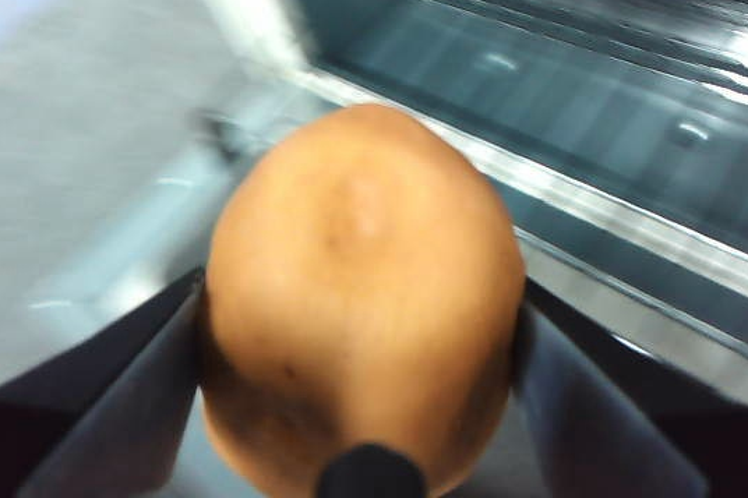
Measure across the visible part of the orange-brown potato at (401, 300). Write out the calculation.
Real size ~ 5.5 cm
Edge pixels: (203, 300), (519, 300)
Apparent size = 519 - 203 = 316 px
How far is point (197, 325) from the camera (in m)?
0.114
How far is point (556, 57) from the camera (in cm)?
30.9
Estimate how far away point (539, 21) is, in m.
0.324
